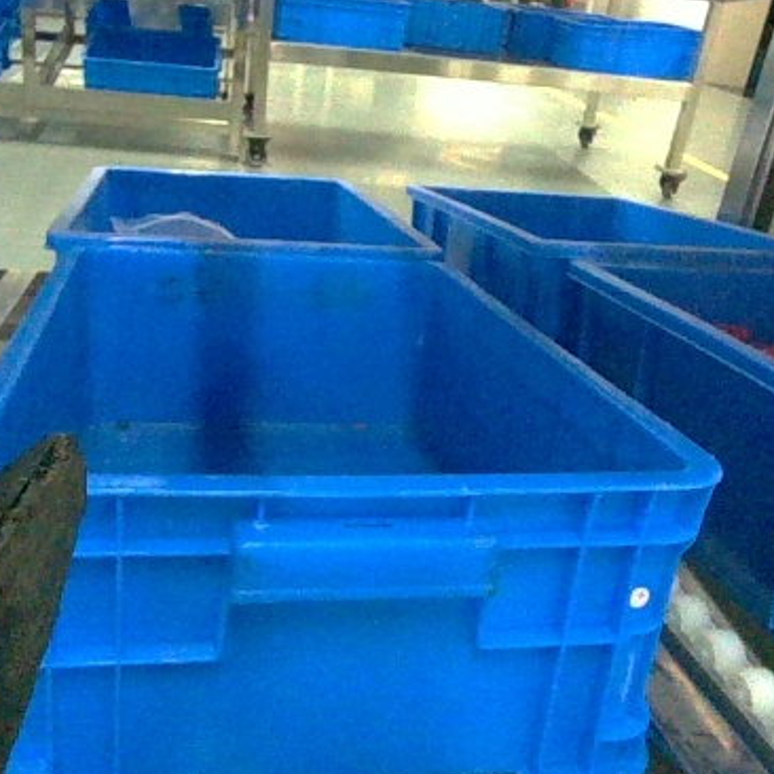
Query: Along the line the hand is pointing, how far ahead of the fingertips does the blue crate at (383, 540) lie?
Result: Roughly 15.7 cm
